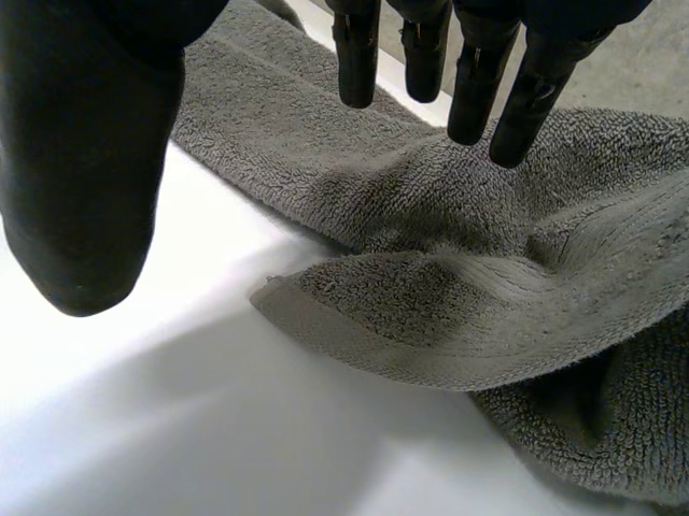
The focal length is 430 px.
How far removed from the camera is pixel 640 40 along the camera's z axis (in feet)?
1.728

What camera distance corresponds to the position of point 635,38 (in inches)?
20.79

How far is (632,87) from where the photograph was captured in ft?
1.781

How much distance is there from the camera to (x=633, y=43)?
0.531 meters

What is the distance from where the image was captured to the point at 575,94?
583 mm

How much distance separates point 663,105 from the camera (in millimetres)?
529

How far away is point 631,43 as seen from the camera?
0.532 m

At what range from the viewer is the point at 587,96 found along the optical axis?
57.5 cm
